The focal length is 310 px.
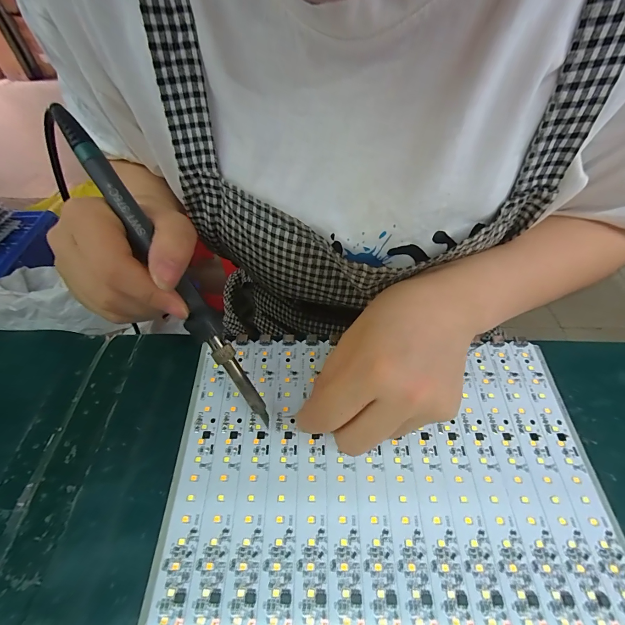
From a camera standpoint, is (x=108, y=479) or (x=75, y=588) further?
(x=108, y=479)

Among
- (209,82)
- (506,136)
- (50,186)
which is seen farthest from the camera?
(50,186)

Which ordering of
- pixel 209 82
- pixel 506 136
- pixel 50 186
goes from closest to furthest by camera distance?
pixel 506 136, pixel 209 82, pixel 50 186

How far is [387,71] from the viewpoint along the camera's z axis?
15.9cm

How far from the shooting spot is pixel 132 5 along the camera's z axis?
0.164m

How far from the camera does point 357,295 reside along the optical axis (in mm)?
221

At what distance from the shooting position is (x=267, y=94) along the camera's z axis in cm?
17.4

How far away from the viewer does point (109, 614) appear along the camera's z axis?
14.8 cm

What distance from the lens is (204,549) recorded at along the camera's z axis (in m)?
0.162

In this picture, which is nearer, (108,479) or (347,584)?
(347,584)

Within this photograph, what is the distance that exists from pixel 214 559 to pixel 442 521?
12.4 cm

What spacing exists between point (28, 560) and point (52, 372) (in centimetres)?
11.5

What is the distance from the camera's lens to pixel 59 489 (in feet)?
0.593

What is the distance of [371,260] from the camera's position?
0.629 ft

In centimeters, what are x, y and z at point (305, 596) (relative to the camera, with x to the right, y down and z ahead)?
(-0.4, 14.0, 15.2)

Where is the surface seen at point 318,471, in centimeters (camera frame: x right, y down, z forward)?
(0.3, 9.5, 18.3)

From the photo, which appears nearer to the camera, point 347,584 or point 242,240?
point 347,584

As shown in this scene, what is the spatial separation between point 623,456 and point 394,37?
28.0 cm

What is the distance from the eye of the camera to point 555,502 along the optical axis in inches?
6.87

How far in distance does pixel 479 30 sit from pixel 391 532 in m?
0.248

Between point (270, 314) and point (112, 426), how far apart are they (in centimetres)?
18.0

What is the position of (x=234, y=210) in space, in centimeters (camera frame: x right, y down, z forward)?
(-5.0, -6.6, 19.8)

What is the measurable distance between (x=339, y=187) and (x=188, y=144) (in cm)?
9.4
